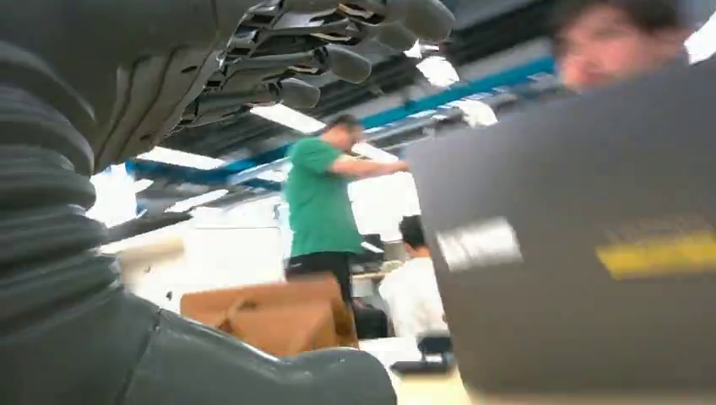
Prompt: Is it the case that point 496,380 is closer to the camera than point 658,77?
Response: no

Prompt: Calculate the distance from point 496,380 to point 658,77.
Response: Around 10.5 inches, point to point.

